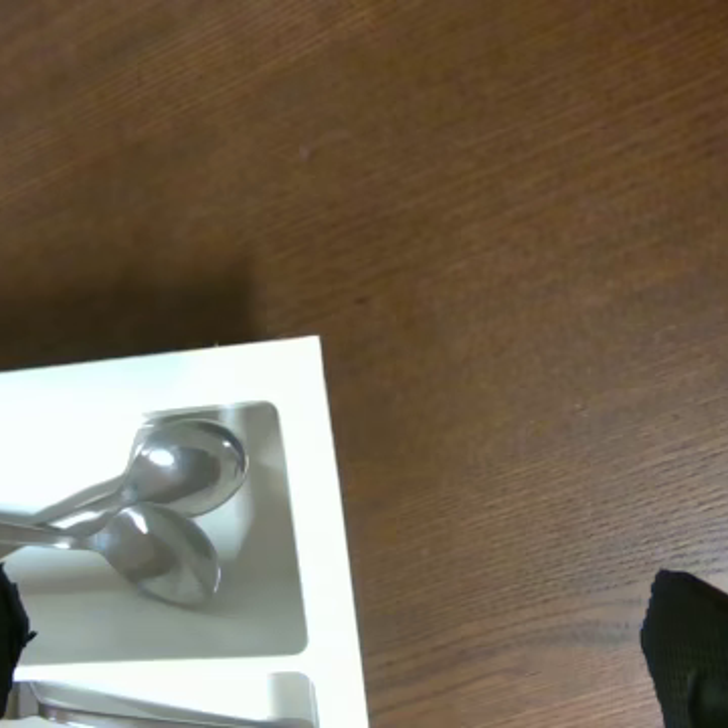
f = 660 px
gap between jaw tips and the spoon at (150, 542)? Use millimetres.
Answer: about 208 millimetres
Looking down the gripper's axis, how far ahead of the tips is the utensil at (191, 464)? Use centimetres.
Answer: about 16 centimetres
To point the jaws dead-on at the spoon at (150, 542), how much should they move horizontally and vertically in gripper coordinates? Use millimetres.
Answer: 77 millimetres to the left, 118 millimetres down
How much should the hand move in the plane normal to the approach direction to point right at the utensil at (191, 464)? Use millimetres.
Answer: 57 millimetres to the left, 82 millimetres down
